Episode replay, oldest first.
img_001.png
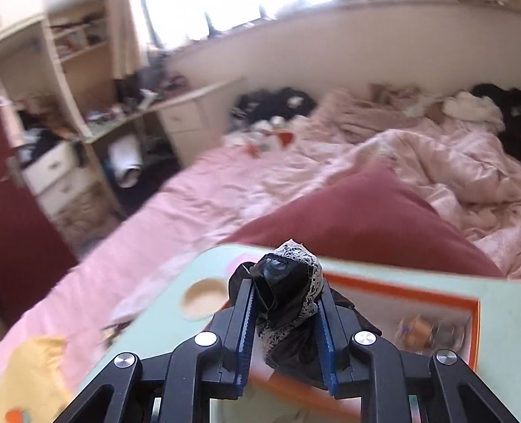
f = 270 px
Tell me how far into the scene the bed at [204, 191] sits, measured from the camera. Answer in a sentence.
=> The depth of the bed at [204, 191] is 40.5 inches.
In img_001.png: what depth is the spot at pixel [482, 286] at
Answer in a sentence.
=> Measured from the camera, the spot at pixel [482, 286] is 9.6 inches away.
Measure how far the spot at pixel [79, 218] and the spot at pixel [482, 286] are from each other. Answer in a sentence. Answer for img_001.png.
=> Taking depth into account, the spot at pixel [79, 218] and the spot at pixel [482, 286] are 82.1 inches apart.
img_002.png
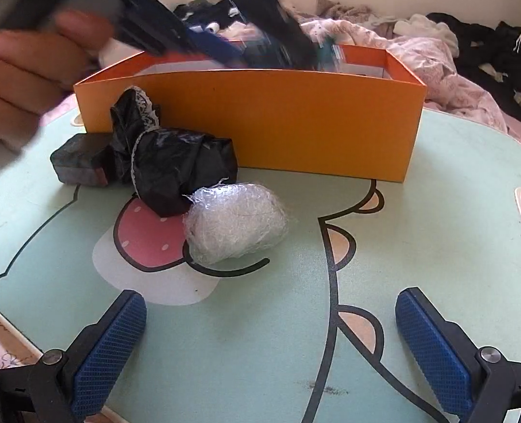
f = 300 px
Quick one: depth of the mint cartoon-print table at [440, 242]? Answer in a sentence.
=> The mint cartoon-print table at [440, 242] lies at roughly 5.4 inches from the camera.
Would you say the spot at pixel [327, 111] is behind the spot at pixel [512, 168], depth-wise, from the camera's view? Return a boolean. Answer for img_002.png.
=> False
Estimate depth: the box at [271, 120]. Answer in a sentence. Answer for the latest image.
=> The depth of the box at [271, 120] is 6.4 inches.
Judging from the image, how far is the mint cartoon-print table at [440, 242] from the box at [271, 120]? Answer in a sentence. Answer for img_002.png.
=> The actual distance between the mint cartoon-print table at [440, 242] and the box at [271, 120] is close to 4.5 inches.
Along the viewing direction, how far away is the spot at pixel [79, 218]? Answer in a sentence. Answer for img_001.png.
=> Relative to the camera, the spot at pixel [79, 218] sits at a depth of 63.7 inches.
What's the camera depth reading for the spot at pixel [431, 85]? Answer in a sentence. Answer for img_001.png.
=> The spot at pixel [431, 85] has a depth from the camera of 37.4 inches.
